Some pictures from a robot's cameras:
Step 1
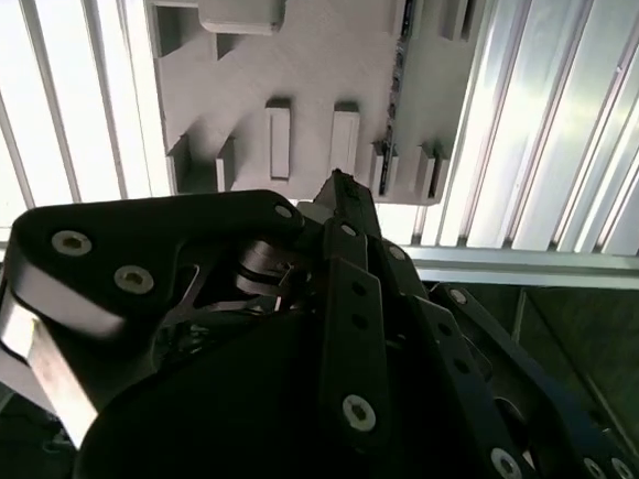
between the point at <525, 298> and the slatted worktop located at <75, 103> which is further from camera the point at <525, 298>
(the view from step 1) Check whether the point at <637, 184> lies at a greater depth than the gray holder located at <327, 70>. yes
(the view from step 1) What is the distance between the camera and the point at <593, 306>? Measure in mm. 1358 mm
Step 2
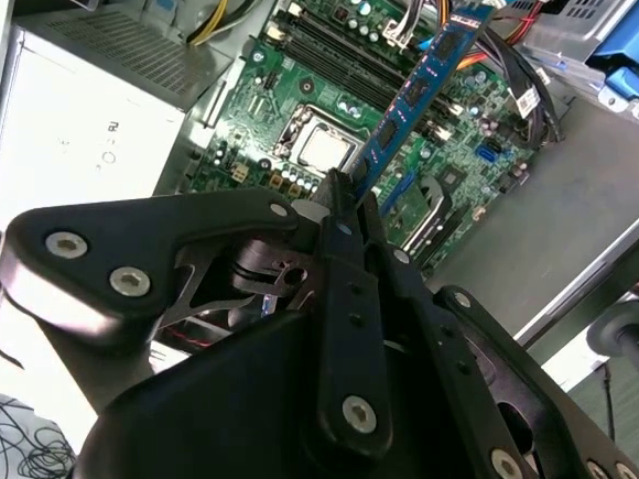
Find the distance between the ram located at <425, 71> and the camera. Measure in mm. 149 mm
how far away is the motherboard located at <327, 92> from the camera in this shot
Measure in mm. 340 mm
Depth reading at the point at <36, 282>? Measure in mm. 68 mm
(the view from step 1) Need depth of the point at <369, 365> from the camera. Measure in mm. 78 mm
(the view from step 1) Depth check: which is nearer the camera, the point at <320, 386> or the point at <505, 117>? the point at <320, 386>
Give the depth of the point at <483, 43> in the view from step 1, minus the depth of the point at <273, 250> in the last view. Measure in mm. 170 mm
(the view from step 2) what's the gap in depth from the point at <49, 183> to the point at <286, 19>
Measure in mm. 73 mm
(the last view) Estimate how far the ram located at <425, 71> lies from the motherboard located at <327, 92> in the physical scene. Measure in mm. 202 mm
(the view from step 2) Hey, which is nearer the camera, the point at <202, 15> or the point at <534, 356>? the point at <534, 356>
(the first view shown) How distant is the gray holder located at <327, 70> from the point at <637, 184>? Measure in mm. 259 mm
